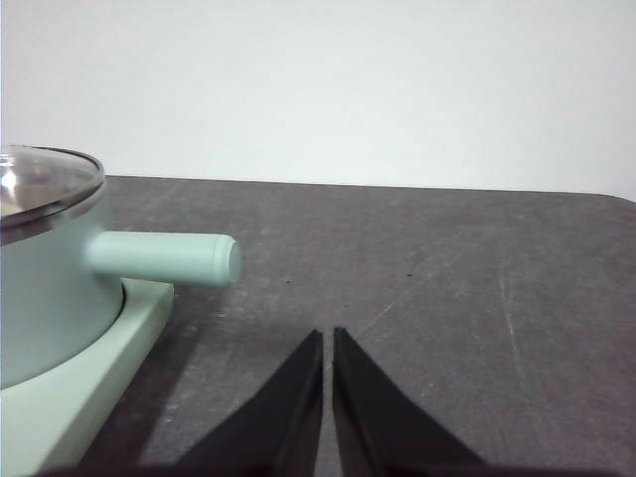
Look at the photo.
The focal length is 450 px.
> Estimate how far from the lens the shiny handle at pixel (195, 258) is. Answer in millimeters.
Approximately 249 millimeters
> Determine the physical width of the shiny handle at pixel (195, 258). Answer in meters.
Approximately 0.028 meters
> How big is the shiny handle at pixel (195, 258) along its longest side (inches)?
Approximately 3.3 inches
